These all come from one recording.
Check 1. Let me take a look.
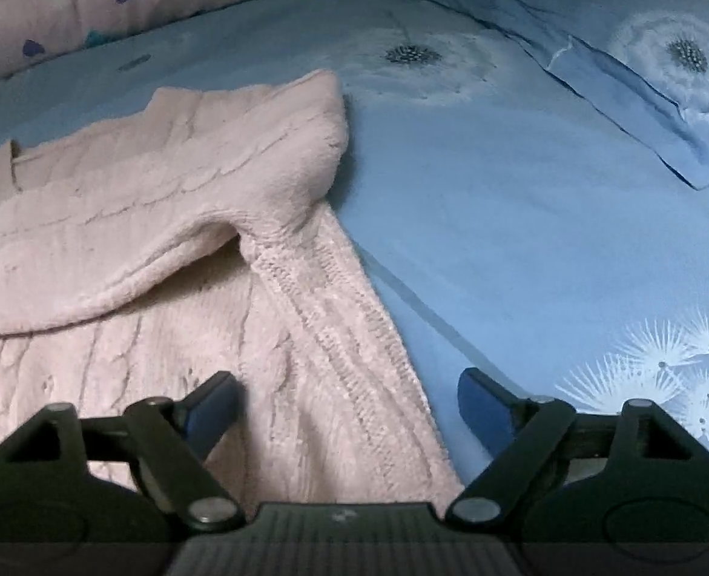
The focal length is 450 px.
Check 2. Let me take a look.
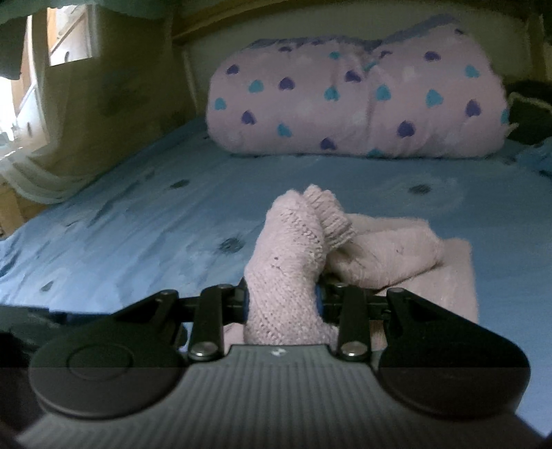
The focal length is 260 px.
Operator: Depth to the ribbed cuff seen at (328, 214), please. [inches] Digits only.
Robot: 5
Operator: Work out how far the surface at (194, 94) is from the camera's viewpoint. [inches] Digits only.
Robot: 52
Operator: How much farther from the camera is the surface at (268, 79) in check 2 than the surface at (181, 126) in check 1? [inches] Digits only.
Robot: 13
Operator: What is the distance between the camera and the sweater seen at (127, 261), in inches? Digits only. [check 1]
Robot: 7
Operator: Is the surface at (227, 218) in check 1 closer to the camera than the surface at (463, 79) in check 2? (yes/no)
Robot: yes
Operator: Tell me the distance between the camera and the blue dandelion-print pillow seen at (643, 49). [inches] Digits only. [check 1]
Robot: 10
